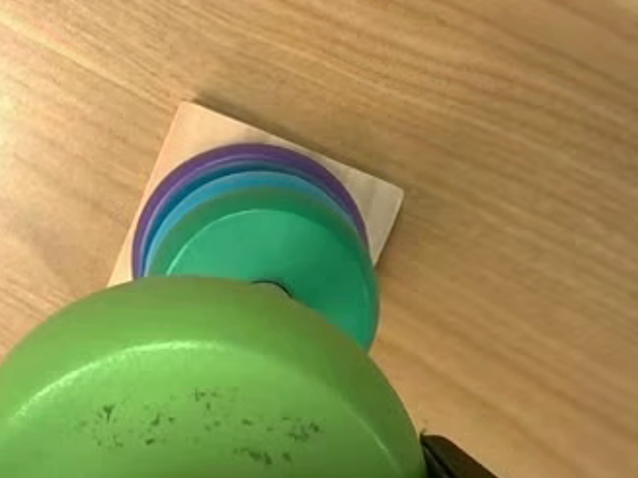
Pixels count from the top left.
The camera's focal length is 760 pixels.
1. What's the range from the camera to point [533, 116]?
28.8 cm
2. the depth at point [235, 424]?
8.1 cm
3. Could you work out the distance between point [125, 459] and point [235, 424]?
1.2 cm
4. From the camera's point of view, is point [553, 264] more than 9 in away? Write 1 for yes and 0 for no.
1
